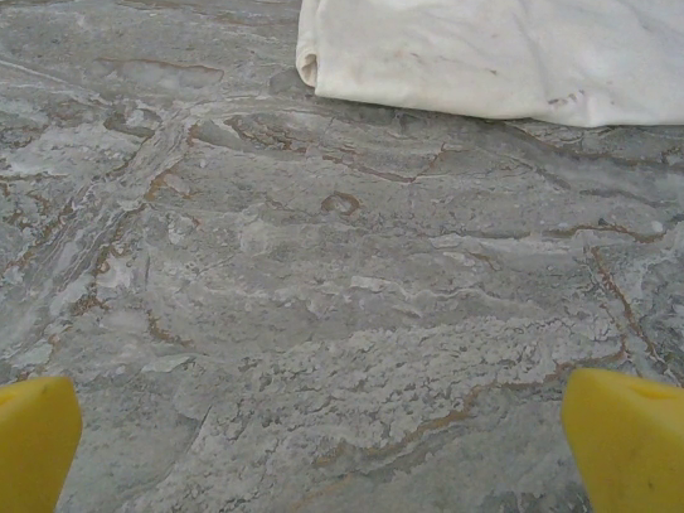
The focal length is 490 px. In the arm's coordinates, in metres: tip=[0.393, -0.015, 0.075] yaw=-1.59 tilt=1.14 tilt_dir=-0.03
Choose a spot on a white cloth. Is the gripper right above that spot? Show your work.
White cloth: pixel (564, 15)
Going straight down, the gripper lands at: (319, 468)
Offset right in the image ≈ 0.132 m
Offset up in the image ≈ 0.205 m
Image right, in the arm's axes = (cos(yaw), sin(yaw)) = (cos(-1.59), sin(-1.59)) = (-0.019, -1.000)
Image up, in the arm's axes = (-sin(yaw), cos(yaw)) = (1.000, -0.019)
Move = offset right × image right + offset up × image up = 0.132 × (-0.019, -1.000) + 0.205 × (1.000, -0.019) = (0.202, -0.136) m
New position = tip + move = (0.393, -0.015) + (0.202, -0.136) = (0.595, -0.151) m
Length of the move = √(0.202² + (-0.136)²) = 0.244 m
Lined up (within 0.02 m)? 0.244 ≥ 0.02, so no
